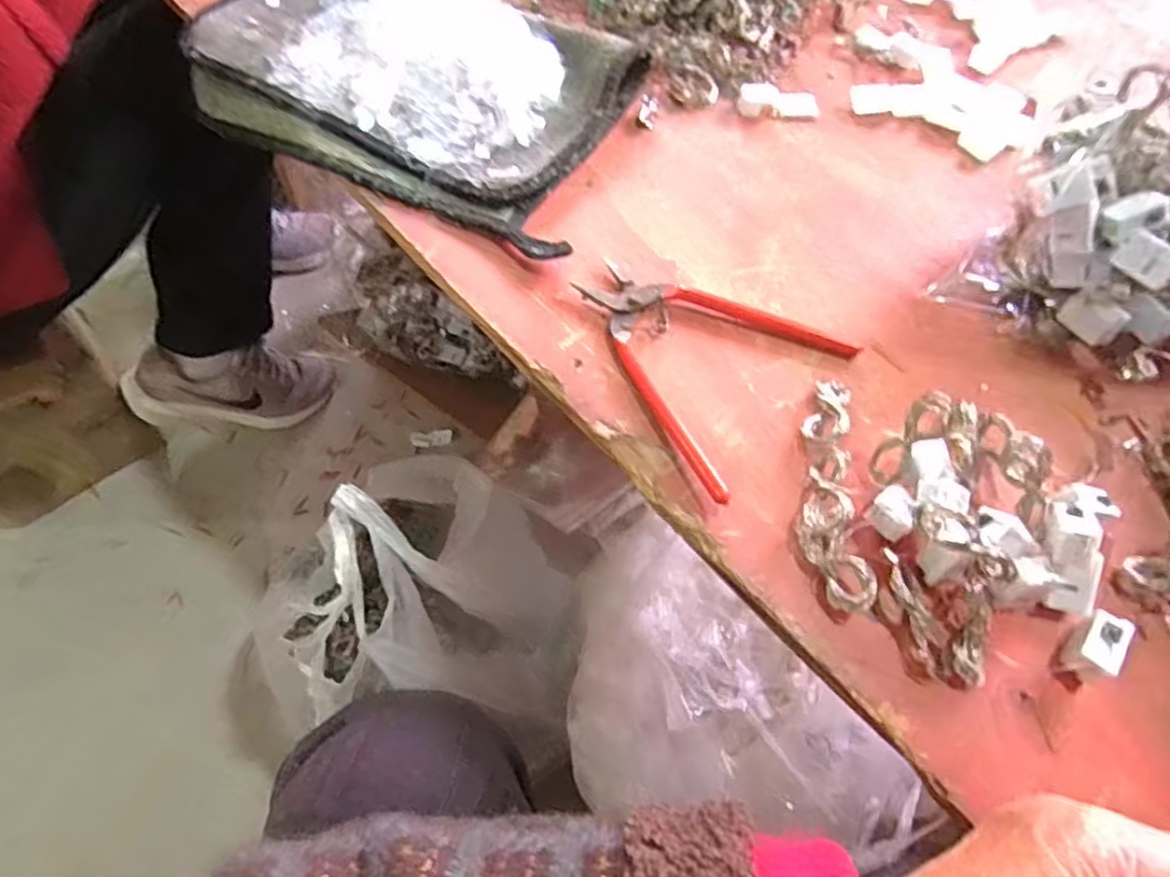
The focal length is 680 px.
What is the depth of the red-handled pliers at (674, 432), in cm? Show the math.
Edge pixels: (572, 285), (860, 350)
Real size across the view ≈ 15.6 cm
Size in pixels = √((860 - 572)² + (350 - 285)²) = 295 px
Distance = focal length · real size / size in pixels = 680 · 15.6 / 295 = 36.0 cm
